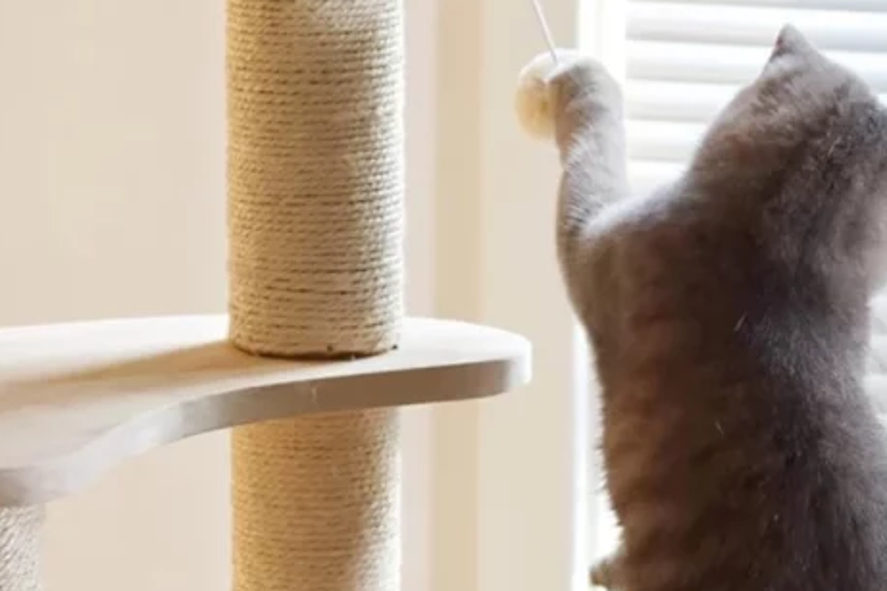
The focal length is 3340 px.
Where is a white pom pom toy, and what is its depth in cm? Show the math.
Pixel: (541, 91)
Edges: (528, 133), (557, 52)
Size in the image = √((557 − 528)² + (133 − 52)²) = 86 px
Physical size ≈ 4.3 cm
Distance = focal length × physical size ÷ size in the image = 3340 × 4.3 ÷ 86 = 167.0 cm
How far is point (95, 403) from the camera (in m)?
1.465
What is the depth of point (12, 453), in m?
1.379
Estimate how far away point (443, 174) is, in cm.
186.6
